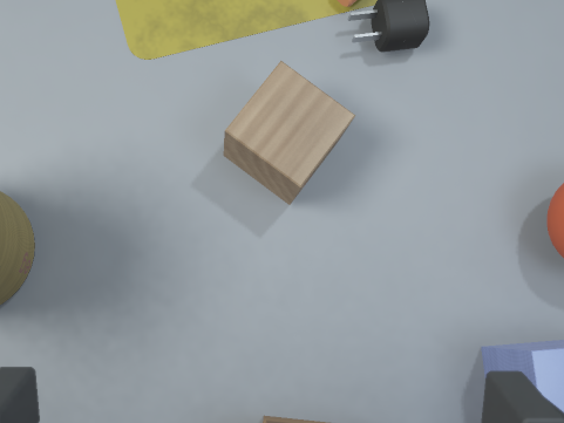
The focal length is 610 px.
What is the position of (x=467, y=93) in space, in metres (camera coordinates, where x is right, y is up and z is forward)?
(0.103, 0.066, 0.348)

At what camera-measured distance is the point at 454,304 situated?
1.069 ft

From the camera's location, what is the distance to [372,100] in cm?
34.2

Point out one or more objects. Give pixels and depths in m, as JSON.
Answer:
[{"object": "plug", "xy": [395, 21], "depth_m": 0.322}, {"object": "block", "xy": [285, 132], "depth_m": 0.286}]

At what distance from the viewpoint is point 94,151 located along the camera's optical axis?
12.59 inches

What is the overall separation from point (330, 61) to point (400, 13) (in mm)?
44

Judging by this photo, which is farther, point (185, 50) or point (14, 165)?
point (185, 50)

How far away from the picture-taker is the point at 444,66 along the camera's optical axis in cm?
35.0

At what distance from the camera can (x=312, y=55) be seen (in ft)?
1.12

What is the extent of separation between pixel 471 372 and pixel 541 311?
0.165ft

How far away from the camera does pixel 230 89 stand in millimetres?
334

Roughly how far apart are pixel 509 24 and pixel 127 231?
0.24 meters

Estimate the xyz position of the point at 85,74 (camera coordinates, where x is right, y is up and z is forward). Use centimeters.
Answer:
(-10.6, 7.4, 32.7)

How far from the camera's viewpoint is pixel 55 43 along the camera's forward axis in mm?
328

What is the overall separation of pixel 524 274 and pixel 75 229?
23.8 centimetres

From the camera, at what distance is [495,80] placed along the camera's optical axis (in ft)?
1.15
